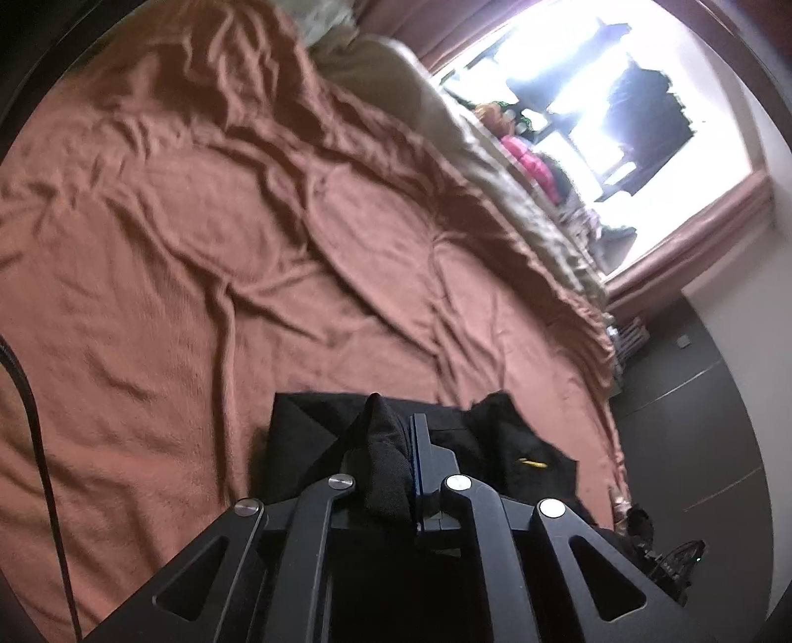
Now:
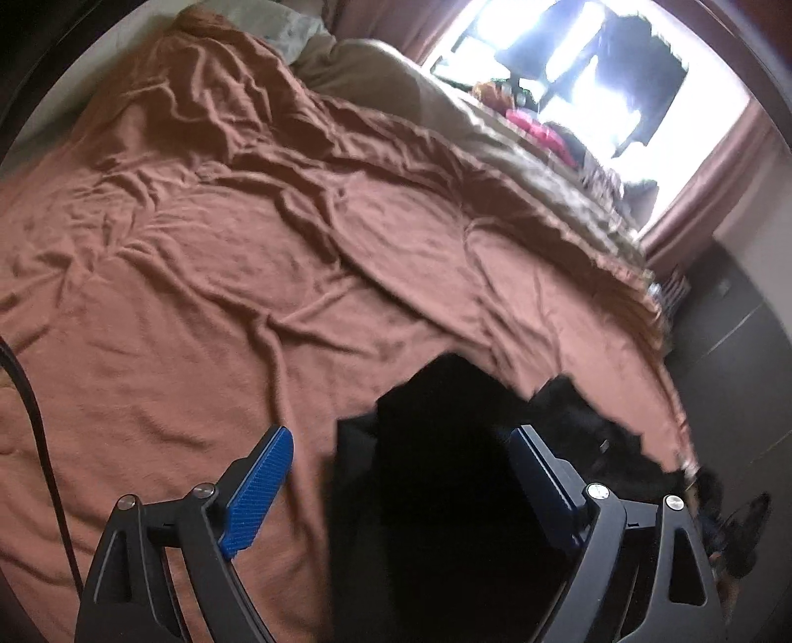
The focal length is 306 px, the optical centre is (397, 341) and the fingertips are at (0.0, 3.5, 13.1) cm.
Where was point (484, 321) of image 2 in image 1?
[434, 329]
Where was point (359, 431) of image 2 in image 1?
[298, 408]
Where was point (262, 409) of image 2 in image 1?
[206, 371]
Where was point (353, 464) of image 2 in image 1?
[285, 438]
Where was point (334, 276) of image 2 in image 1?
[298, 258]
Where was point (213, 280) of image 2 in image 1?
[184, 239]
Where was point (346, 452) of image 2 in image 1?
[280, 427]
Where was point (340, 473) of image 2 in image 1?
[271, 445]
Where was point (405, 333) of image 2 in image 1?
[355, 325]
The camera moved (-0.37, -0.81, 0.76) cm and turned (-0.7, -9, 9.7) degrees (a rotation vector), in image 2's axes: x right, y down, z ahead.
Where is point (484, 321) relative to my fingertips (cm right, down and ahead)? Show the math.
Match in image 1: (434, 329)
Lens distortion: small
With the camera's turn undone = (434, 329) rotated by (0.7, 9, -9.7) degrees = (481, 314)
Parallax in y = 314 - 321 = -7 px, too small to triangulate
Depth ≈ 34.9 cm
Right of the camera ≈ 10.3 cm
Down from the camera ≈ -2.4 cm
From the fingertips = (right, down, depth) - fingertips = (10.3, -2.4, 34.9) - (0.0, 3.5, 13.1) = (10.3, -5.9, 21.8) cm
Between the fingers? no
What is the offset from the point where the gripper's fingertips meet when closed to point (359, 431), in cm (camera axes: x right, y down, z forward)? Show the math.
Match in image 1: (298, 408)
Lens distortion: too large to triangulate
Depth ≈ 18.1 cm
Right of the camera ≈ -2.3 cm
Down from the camera ≈ 5.5 cm
From the fingertips = (right, down, depth) - fingertips = (-2.3, 5.5, 18.1) - (0.0, 3.5, 13.1) = (-2.3, 2.0, 5.0) cm
Between the fingers? no
